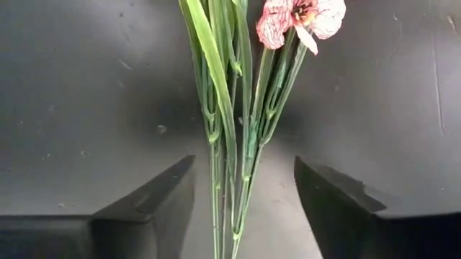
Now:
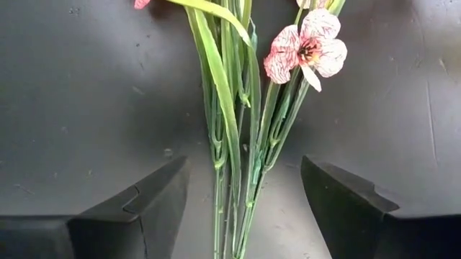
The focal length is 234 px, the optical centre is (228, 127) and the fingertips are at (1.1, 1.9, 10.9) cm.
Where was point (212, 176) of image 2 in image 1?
[207, 151]
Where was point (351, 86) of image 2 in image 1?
[351, 49]
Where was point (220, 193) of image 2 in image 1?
[217, 169]
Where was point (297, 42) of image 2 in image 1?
[291, 1]
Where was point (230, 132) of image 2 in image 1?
[223, 104]
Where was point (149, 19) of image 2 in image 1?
out of view
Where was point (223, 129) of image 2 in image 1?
[215, 101]
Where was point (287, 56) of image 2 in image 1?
[280, 17]
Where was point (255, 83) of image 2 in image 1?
[245, 48]
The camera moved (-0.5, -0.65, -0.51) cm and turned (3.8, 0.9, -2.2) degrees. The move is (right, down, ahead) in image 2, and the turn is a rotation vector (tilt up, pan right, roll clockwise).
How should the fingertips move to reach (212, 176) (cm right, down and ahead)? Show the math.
In image 1: (207, 151)
Lens distortion: small
With the camera's turn undone = (207, 151) rotated by (-3.8, -0.9, 2.2) degrees = (202, 166)
Shift in x = 202 - 212 = -10 px
Pixels from centre = 202 - 228 = -26 px
Depth = (focal length * move right - pixels from centre * move ahead) / shift = (234 * (-0.5) - (-26) * (-0.51)) / (-10) = (-117 - 13.26) / (-10) = -130.26 / (-10) = 13.0 cm
Right of the camera = (x - centre x) * depth / focal length = (212 - 228) * 13.0 / 234 = -0.9 cm
Down from the camera = (y - centre y) * depth / focal length = (176 - 127) * 13.0 / 234 = 2.7 cm
Offset = (right, down, depth) - fingertips = (-0.9, 2.7, 13.0) - (1.1, 1.9, 10.9) = (-2.0, 0.8, 2.1) cm
Between the fingers? no
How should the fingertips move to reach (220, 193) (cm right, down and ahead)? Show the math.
In image 1: (217, 169)
Lens distortion: small
With the camera's turn undone = (217, 169) rotated by (-3.8, -0.9, 2.2) degrees = (211, 185)
Shift in x = 211 - 220 = -9 px, too small to triangulate
Estimated depth: about 14.0 cm
Right of the camera = (x - centre x) * depth / focal length = (220 - 228) * 14.0 / 234 = -0.5 cm
Down from the camera = (y - centre y) * depth / focal length = (193 - 127) * 14.0 / 234 = 3.9 cm
Offset = (right, down, depth) - fingertips = (-0.5, 3.9, 14.0) - (1.1, 1.9, 10.9) = (-1.6, 2.0, 3.1) cm
Between the fingers? no
